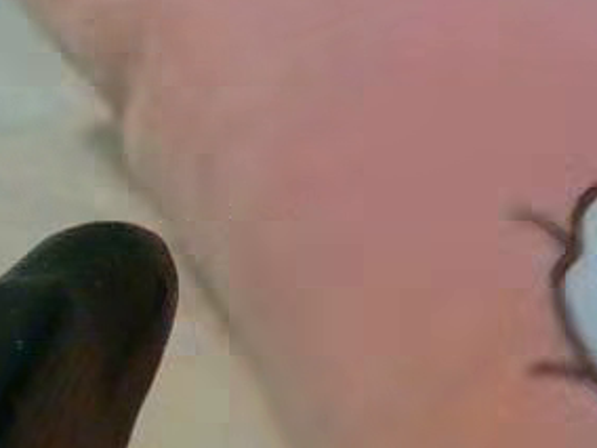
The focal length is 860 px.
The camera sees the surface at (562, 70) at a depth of 23 centimeters.
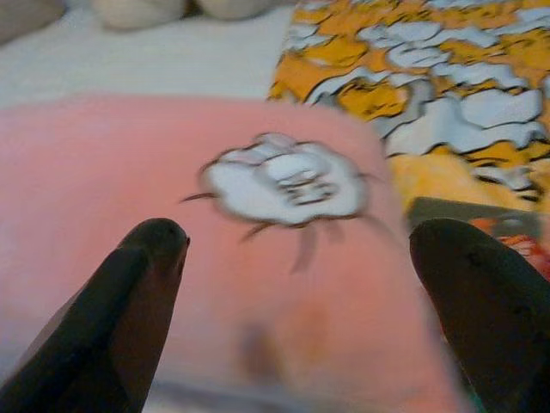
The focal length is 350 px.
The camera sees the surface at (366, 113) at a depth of 47 centimeters.
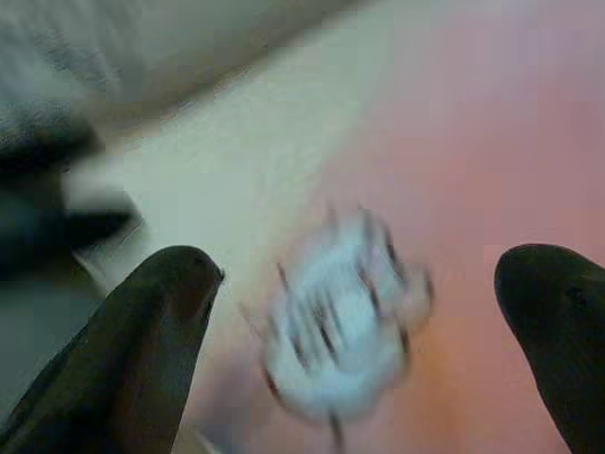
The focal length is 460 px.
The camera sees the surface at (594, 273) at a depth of 8 centimeters.
